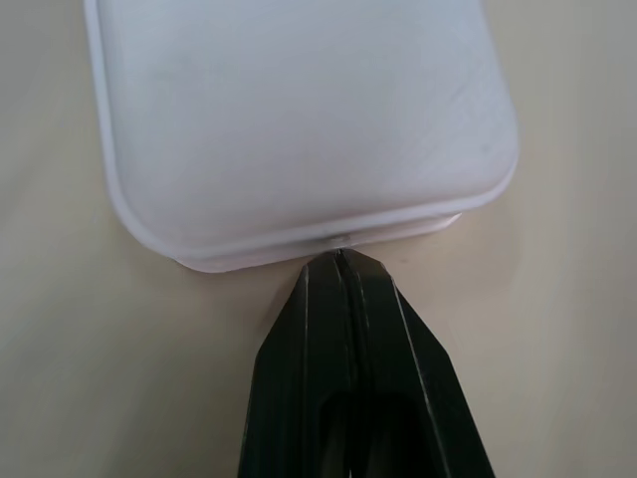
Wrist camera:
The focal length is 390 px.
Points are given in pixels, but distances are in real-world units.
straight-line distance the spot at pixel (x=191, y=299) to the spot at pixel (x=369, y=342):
48 millimeters
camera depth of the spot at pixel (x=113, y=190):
84 millimeters
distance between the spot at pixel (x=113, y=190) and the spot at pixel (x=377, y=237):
59 millimeters
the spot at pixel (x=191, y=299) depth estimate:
90 millimeters
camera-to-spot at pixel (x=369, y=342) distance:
60 millimeters
